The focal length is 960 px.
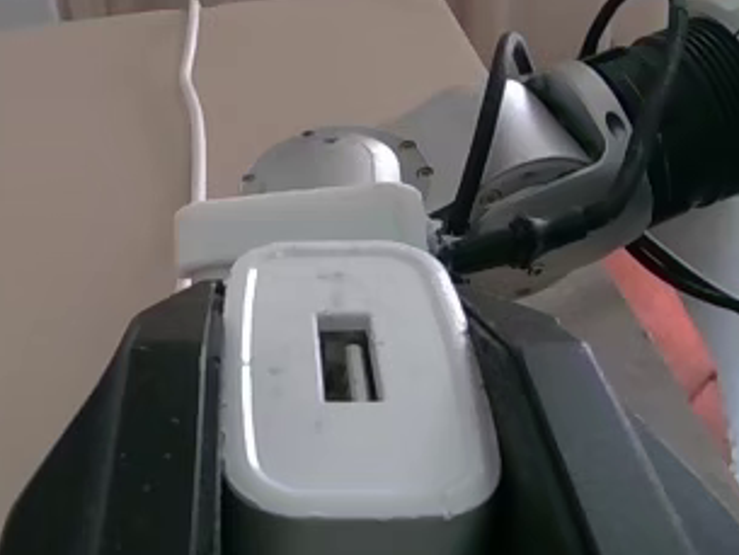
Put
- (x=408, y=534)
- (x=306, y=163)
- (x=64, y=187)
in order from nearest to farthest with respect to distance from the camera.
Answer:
(x=408, y=534) → (x=306, y=163) → (x=64, y=187)

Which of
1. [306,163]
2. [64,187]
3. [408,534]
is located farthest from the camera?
[64,187]

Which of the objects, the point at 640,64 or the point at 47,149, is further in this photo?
the point at 47,149

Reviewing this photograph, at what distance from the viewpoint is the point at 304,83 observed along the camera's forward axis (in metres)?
0.544

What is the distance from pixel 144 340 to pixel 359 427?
0.020 m

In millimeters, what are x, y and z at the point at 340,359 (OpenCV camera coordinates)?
(-3, 7, 86)

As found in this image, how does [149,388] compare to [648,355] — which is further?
[648,355]

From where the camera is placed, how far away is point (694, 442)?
0.294m

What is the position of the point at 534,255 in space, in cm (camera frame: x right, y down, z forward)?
(4.1, -0.6, 25.4)

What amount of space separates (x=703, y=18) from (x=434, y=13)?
34.7cm

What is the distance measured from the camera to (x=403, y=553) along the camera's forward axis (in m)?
0.072

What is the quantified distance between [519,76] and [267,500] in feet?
0.824

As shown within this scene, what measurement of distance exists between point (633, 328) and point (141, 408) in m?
0.289

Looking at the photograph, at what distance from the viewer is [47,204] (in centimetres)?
44.1

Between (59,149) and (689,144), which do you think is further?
(59,149)

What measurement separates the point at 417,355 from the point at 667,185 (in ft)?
0.759

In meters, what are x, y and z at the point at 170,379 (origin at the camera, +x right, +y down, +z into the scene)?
(-0.016, 0.008, 0.075)

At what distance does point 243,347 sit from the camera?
3.24 inches

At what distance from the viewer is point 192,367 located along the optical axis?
0.076 m

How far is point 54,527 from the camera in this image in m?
0.062

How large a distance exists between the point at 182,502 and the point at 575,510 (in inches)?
1.02

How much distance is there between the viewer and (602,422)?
0.073 metres

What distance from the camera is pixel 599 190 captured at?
0.277 metres
